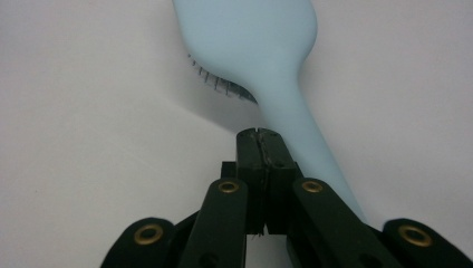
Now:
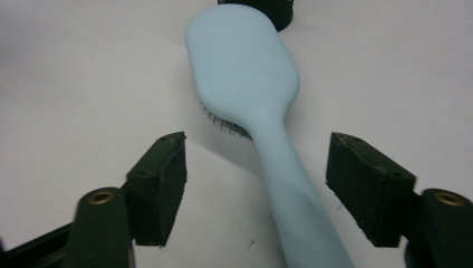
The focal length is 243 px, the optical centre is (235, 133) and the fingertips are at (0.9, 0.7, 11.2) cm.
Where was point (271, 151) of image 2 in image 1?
[282, 118]
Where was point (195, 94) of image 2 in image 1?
[182, 45]
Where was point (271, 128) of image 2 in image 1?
[281, 89]
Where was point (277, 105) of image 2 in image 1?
[288, 60]
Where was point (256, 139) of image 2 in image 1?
[261, 101]
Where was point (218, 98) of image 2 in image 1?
[210, 49]
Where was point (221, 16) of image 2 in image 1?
out of view
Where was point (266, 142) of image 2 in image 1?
[274, 105]
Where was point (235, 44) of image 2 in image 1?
out of view
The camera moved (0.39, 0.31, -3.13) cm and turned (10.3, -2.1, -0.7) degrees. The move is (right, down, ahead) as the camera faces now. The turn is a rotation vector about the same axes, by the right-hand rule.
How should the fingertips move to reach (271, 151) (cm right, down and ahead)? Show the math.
In image 1: (282, 118)
Lens distortion: small
Without the rotation = (282, 118) rotated by (-10.3, 2.1, 0.7) degrees = (292, 163)
Disparity in x = 292 - 271 = 21 px
Pixels from centre = 292 - 235 = 57 px
Depth = (focal length * move right - pixels from centre * move ahead) / disparity = (243 * 0.39 - 57 * (-3.13)) / 21 = (94.77 - (-178.41)) / 21 = 273.18 / 21 = 13.0 cm
Right of the camera = (x - centre x) * depth / focal length = (271 - 235) * 13.0 / 243 = 1.9 cm
Down from the camera = (y - centre y) * depth / focal length = (151 - 133) * 13.0 / 243 = 1.0 cm
Offset = (right, down, depth) - fingertips = (1.9, 1.0, 13.0) - (0.9, 0.7, 11.2) = (1.0, 0.3, 1.8) cm
If I closed now, would that point be between the fingertips? no
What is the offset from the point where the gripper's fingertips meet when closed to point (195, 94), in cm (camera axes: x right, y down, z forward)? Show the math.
In image 1: (182, 45)
Lens distortion: small
Without the rotation = (182, 45) rotated by (-10.3, 2.1, 0.7) degrees = (194, 92)
Disparity in y = 92 - 94 = -2 px, too small to triangulate
Depth by eye ≈ 20.3 cm
Right of the camera = (x - centre x) * depth / focal length = (195 - 235) * 20.3 / 243 = -3.3 cm
Down from the camera = (y - centre y) * depth / focal length = (94 - 133) * 20.3 / 243 = -3.3 cm
Offset = (right, down, depth) - fingertips = (-3.3, -3.3, 20.3) - (0.9, 0.7, 11.2) = (-4.2, -4.0, 9.1) cm
If I closed now, would that point be between the fingertips? no
